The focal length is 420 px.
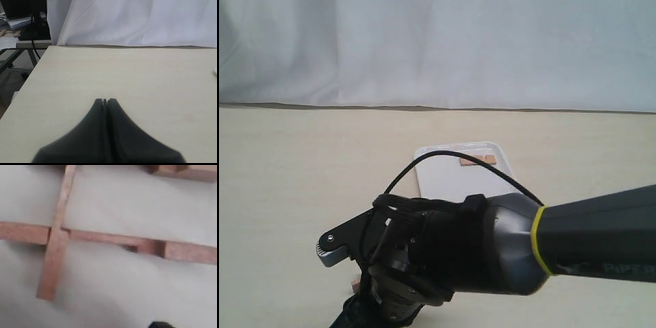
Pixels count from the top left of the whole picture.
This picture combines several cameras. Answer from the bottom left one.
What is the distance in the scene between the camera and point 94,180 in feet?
0.534

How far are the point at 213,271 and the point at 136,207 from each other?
0.128 feet

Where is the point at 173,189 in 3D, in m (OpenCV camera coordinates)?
(0.024, -0.022, 0.167)

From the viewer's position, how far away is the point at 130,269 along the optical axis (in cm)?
16.5

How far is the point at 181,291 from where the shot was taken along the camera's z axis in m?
0.168

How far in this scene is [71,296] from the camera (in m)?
0.163

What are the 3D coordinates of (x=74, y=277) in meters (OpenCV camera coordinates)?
(-0.013, 0.012, 0.163)

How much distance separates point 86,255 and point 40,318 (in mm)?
30

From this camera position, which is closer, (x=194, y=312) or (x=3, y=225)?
(x=3, y=225)

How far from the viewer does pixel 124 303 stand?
0.542ft

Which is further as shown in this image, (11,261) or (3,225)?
(11,261)

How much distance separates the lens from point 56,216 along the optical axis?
14.0cm

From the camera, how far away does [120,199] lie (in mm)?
164

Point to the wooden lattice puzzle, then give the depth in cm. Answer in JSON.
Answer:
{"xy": [66, 191], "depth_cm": 14.0}

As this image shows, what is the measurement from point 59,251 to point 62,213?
0.013m

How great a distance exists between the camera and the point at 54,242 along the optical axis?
5.46 inches

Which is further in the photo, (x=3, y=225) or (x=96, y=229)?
(x=96, y=229)
